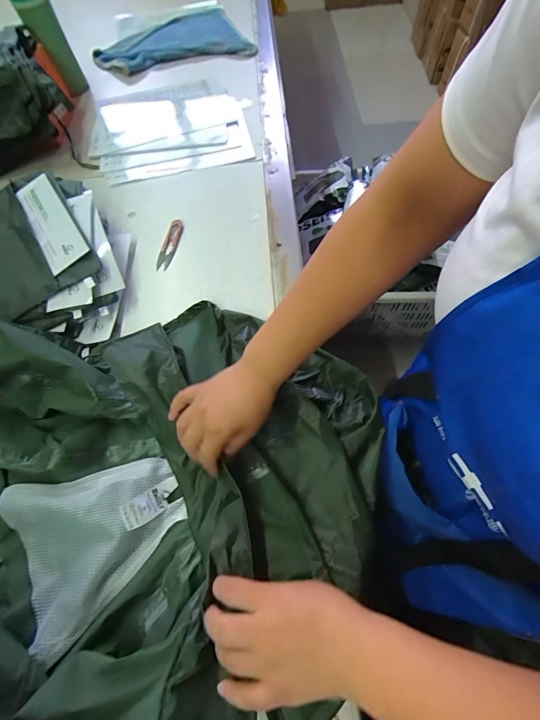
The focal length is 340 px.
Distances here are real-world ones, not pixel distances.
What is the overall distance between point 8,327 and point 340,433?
1.400 feet

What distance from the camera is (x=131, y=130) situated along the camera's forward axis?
1.005m

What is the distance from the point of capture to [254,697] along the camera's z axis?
0.874 feet

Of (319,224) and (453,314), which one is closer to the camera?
(453,314)

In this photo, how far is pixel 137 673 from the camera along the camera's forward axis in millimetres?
284

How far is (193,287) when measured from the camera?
53.4cm

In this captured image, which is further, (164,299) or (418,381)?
(164,299)

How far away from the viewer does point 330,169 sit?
1273 millimetres

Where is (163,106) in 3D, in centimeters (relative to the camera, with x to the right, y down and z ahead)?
(-28.7, -68.5, 91.5)

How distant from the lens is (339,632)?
26.2 cm

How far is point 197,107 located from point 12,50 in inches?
14.82

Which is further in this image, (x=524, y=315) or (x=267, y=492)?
(x=267, y=492)

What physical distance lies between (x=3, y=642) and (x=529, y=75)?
1.891 ft

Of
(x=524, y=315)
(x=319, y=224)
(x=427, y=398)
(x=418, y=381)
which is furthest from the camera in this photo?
(x=319, y=224)

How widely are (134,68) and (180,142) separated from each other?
37.4cm

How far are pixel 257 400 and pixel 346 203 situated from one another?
0.987 metres

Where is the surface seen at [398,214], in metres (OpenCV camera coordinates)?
(0.108, -0.122, 0.284)

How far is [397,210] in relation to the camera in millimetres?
284

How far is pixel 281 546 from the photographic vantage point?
0.364 metres

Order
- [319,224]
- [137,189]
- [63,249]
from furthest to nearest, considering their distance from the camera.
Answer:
[319,224] > [137,189] > [63,249]

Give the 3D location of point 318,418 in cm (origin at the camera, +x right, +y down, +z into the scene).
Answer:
(5.6, 6.9, 39.5)

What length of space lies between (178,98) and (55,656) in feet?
3.402

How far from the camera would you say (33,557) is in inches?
15.21
